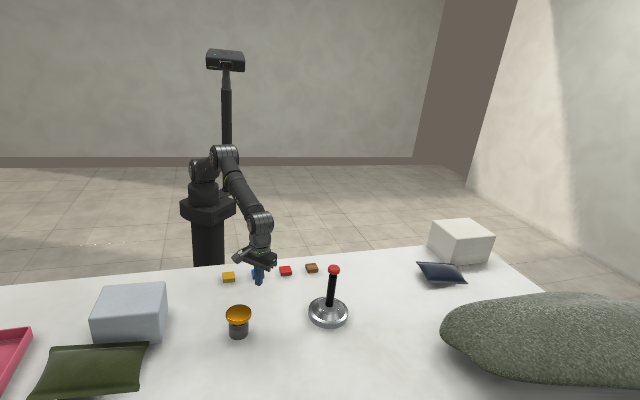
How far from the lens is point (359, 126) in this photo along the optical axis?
18.784 feet

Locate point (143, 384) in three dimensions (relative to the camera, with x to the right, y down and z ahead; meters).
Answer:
(-0.494, 0.517, 0.957)

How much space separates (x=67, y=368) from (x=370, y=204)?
344.9cm

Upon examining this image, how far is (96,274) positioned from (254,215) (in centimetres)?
205.0

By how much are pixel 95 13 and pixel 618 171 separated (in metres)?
5.830

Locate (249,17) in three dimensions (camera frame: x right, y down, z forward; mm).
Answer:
(-944, -2445, 4575)

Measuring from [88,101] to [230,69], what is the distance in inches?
151.52

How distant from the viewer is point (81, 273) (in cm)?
245.0

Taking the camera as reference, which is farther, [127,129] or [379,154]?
[379,154]

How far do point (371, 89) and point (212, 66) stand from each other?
14.185ft

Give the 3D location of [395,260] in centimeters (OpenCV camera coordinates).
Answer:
(37.0, 29.6, 167.3)

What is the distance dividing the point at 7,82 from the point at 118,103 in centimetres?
115.8

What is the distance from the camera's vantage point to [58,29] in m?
4.018

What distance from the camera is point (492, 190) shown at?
4.517 meters

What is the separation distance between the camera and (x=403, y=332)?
1.236m

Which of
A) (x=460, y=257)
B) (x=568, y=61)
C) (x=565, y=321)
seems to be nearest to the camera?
(x=565, y=321)

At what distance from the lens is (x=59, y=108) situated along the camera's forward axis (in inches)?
170.66

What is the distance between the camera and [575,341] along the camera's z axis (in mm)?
1095

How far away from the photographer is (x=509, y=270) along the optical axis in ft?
5.546

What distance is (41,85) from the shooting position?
4183 mm

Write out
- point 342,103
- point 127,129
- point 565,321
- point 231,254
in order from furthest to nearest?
1. point 342,103
2. point 127,129
3. point 231,254
4. point 565,321

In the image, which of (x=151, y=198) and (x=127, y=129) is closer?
(x=151, y=198)

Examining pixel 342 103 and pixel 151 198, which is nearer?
pixel 151 198
